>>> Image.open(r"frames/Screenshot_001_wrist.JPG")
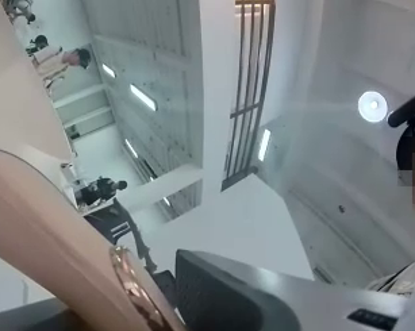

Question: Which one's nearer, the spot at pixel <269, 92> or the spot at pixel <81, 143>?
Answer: spot at pixel <269, 92>

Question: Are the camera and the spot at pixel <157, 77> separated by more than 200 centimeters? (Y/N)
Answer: Y

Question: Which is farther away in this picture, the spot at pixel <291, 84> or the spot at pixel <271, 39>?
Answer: spot at pixel <291, 84>

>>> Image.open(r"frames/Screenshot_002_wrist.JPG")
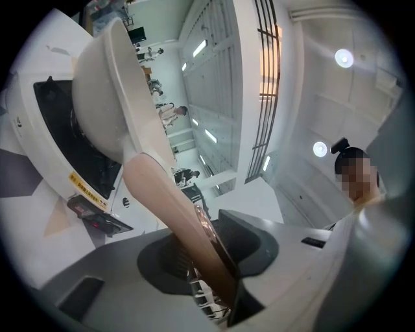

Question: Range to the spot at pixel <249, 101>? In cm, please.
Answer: 173

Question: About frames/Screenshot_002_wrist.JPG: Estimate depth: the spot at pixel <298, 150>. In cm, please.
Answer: 287

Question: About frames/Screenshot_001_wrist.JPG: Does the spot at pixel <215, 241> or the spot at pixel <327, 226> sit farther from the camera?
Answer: spot at pixel <327, 226>

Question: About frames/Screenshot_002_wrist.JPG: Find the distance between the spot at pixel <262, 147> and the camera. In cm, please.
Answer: 307

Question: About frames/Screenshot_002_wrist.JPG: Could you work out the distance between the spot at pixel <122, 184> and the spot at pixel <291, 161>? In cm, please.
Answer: 478

